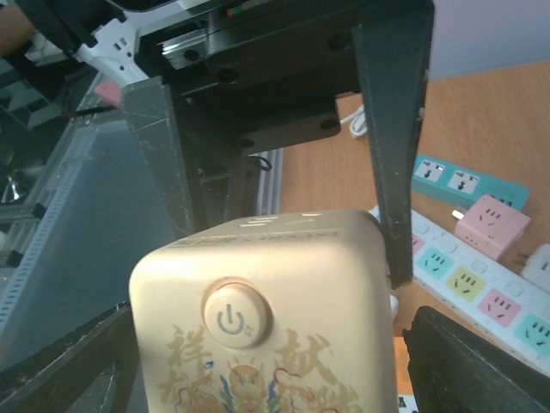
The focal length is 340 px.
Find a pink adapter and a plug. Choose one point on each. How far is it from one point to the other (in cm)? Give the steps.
Pink adapter: pixel (491, 225), depth ≈ 41.2 cm
Plug: pixel (535, 271), depth ≈ 40.7 cm
Offset in the image plane ≈ 7.5 cm
Depth offset = 41.2 − 40.7 = 0.5 cm
Straight-line distance = √(offset in the image plane² + depth offset²) = √(7.5² + 0.5²) = 7.5 cm
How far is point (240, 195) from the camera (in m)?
0.15
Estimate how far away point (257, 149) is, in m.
0.16
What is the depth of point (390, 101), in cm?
9.3
